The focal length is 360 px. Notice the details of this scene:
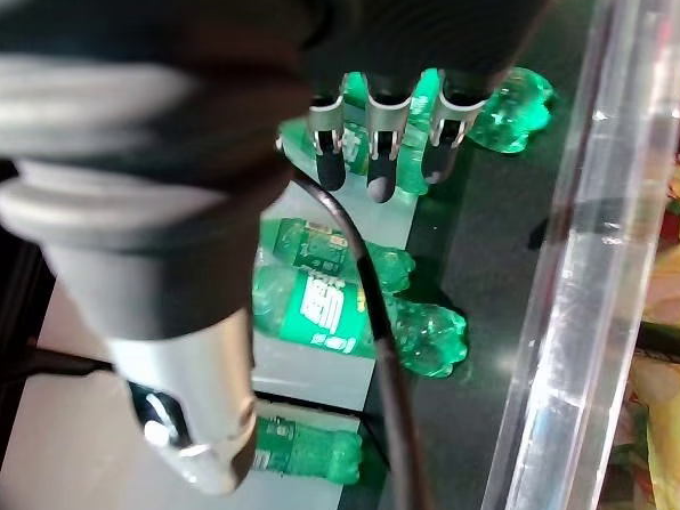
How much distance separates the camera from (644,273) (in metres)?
0.203

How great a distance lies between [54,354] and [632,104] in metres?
0.541

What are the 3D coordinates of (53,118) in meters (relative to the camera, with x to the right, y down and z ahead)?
(-0.033, -0.016, 0.041)

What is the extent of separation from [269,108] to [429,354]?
27.2 cm

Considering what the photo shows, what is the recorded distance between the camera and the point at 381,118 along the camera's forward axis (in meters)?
0.157

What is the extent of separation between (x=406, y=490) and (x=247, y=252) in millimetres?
53

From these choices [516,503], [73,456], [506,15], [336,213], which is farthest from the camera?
[73,456]

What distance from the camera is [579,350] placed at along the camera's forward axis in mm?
211

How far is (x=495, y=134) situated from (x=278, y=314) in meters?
0.215

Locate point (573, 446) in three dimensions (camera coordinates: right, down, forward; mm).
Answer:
(129, 106, 199)

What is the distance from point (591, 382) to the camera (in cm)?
20.2

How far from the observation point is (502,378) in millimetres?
248

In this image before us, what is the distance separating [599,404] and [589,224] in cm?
10.4

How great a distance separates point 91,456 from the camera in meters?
0.386

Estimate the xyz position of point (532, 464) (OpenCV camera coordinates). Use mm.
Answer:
(112, 122, 209)

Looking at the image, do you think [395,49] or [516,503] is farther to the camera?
[516,503]

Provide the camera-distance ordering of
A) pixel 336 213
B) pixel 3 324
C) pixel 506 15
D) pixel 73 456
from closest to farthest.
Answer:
pixel 506 15 < pixel 336 213 < pixel 3 324 < pixel 73 456

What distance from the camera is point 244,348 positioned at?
0.072 m

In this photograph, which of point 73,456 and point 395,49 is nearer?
point 395,49

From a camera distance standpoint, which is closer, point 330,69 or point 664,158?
point 330,69

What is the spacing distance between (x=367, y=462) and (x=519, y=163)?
358mm

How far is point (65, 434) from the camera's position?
382 mm

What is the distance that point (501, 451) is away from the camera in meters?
0.221
